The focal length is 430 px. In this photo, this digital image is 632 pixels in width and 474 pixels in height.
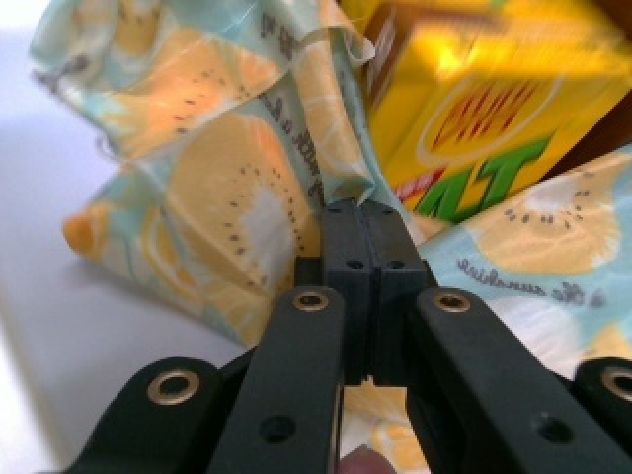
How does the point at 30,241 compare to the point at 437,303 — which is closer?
the point at 437,303

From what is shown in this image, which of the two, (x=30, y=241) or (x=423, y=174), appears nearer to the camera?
(x=423, y=174)

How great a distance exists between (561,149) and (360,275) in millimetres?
79

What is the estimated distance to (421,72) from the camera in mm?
82

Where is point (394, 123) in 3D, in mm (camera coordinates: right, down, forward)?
(17, -25, 95)

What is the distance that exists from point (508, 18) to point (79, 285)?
0.150 meters

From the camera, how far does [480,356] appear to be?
0.202 feet

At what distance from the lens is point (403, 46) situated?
84mm

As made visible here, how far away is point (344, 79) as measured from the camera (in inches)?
3.55

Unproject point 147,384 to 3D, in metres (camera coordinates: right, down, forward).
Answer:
(-0.024, 0.021, 0.061)

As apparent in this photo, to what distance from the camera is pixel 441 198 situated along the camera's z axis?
0.408 feet

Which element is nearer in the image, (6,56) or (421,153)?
(421,153)

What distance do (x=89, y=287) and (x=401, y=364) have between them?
113 mm

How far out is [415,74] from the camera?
0.273 ft

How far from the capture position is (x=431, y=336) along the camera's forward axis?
0.069m

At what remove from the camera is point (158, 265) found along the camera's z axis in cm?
13.9

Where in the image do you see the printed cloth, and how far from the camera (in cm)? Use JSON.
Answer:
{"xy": [328, 119], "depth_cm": 9.1}

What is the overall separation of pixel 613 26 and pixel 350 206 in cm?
8.3
